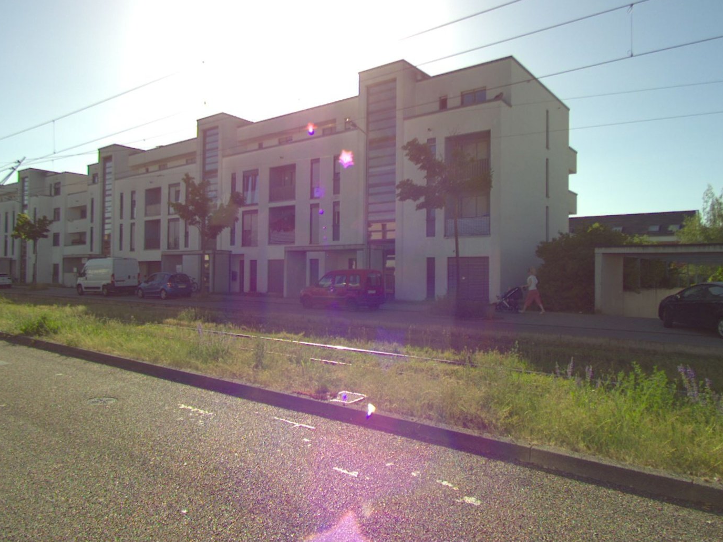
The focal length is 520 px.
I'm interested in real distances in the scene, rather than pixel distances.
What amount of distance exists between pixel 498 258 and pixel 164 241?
2829 cm

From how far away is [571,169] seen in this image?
119 ft

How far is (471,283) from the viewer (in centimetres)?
2696

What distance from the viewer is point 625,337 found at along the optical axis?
13.3 metres

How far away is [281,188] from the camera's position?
34790 millimetres

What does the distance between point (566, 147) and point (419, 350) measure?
98.0 feet

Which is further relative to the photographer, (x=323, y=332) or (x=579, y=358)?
(x=323, y=332)

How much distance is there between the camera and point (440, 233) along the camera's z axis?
1096 inches

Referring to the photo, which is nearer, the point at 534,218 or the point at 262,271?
the point at 534,218

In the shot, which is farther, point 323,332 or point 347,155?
point 347,155

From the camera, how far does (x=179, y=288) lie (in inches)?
1173

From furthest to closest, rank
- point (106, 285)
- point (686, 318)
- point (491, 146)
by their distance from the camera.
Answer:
point (106, 285)
point (491, 146)
point (686, 318)

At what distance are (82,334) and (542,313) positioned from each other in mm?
16075

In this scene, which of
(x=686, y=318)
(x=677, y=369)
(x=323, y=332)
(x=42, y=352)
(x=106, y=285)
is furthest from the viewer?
(x=106, y=285)

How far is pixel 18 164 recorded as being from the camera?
26922 mm

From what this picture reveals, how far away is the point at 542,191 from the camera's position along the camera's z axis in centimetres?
3123

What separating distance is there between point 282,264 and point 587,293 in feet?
51.9

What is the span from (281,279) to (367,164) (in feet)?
37.9

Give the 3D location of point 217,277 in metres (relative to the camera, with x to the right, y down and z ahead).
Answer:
(-9.59, 0.40, 34.26)

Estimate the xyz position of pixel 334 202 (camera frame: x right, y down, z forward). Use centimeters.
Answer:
(-165, -406, 3198)

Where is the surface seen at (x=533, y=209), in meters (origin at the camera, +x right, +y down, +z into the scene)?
(9.58, -3.35, 30.02)

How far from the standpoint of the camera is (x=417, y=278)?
28632 millimetres

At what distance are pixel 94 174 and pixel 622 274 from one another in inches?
1952
